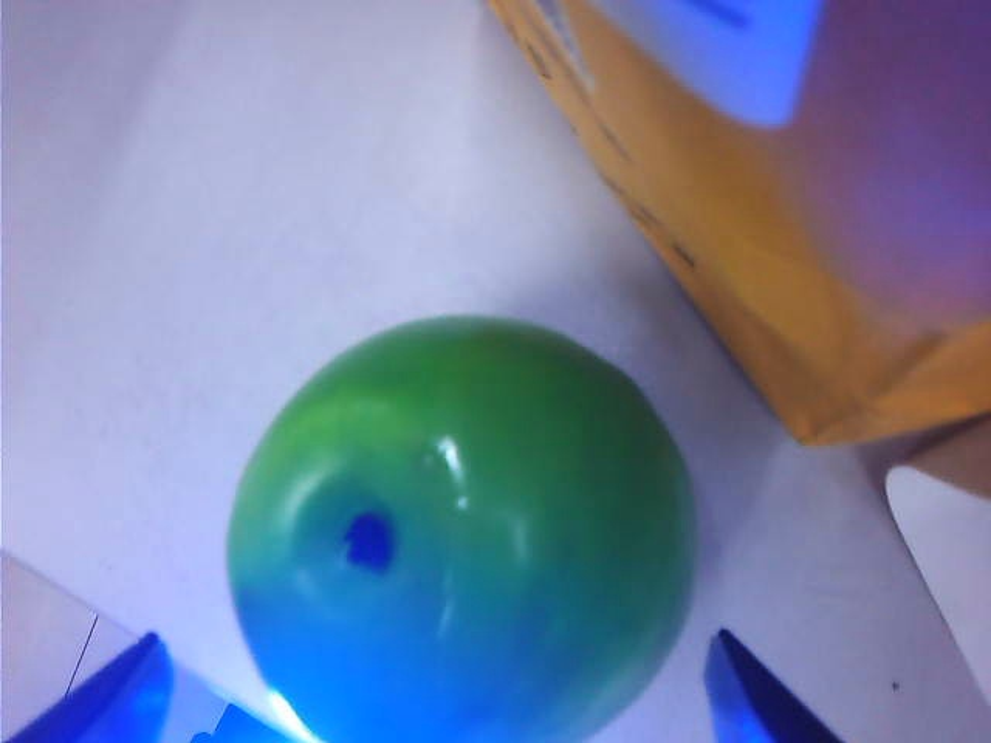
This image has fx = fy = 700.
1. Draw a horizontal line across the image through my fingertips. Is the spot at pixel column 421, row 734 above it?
no
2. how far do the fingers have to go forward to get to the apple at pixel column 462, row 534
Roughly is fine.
1 centimeter
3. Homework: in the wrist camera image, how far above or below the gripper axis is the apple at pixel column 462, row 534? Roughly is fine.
1 centimeter up
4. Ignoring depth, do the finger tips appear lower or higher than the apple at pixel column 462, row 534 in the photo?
lower
